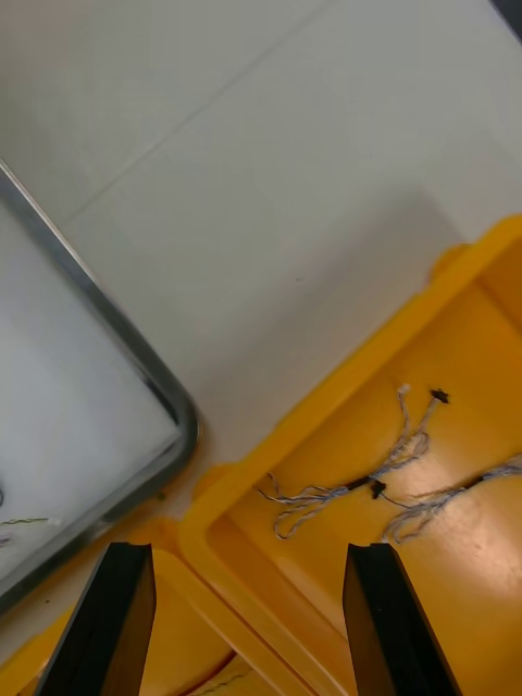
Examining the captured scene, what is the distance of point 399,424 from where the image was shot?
33.0 centimetres

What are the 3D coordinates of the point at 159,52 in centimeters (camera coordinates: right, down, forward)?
(-6.7, -21.4, 30.9)

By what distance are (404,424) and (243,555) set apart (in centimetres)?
15.3

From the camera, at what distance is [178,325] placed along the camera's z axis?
0.31m

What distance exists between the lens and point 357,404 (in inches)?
12.84

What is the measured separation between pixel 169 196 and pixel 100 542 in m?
0.25

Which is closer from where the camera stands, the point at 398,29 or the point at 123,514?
the point at 123,514

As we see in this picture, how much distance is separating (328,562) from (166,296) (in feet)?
0.77

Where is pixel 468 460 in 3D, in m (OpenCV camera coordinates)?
(0.171, 0.089, 0.338)

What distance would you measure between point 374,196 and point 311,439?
0.19 m

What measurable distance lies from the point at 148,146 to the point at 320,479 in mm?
277

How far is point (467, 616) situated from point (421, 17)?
0.47 m

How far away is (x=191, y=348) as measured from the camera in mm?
315

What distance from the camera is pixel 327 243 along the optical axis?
0.33 meters

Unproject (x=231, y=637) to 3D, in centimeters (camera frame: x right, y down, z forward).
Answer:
(-1.2, 17.5, 25.6)

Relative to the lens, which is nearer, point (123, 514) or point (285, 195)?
point (123, 514)

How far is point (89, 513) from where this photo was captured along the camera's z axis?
0.30m

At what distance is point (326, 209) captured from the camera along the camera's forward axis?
0.33m

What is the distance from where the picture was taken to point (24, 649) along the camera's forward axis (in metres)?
0.25

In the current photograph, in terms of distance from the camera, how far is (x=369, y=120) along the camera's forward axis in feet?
1.08
